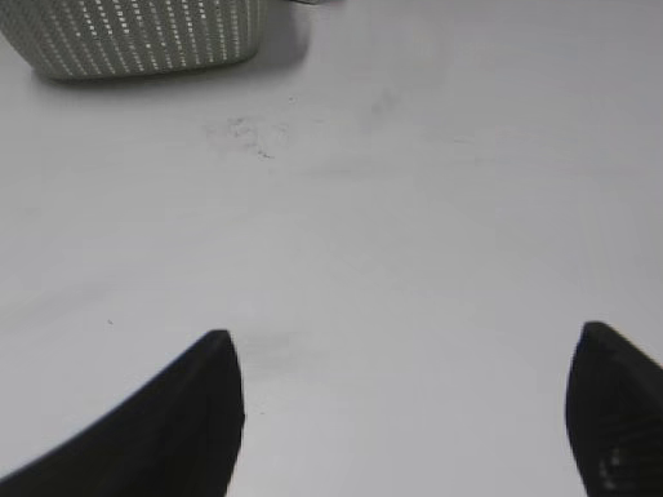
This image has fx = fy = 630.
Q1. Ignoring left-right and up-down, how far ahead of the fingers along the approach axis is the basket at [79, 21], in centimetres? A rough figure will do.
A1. 38

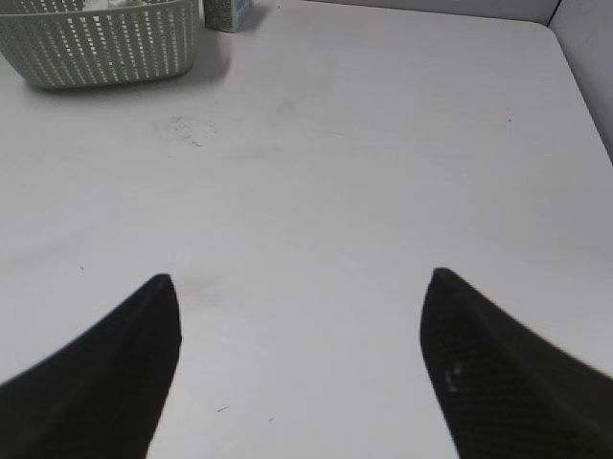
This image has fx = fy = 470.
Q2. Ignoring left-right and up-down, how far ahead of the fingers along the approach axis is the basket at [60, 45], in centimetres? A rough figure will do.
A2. 38

